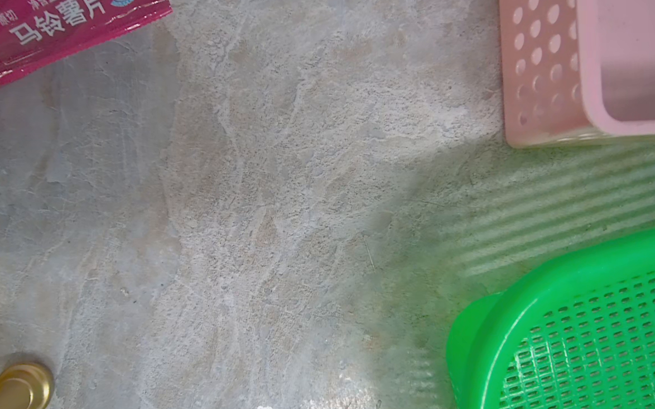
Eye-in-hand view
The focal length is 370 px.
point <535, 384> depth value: 0.246 metres
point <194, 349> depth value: 0.228 metres
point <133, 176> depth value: 0.227 metres
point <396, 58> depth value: 0.252 metres
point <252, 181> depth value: 0.237 metres
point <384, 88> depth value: 0.250 metres
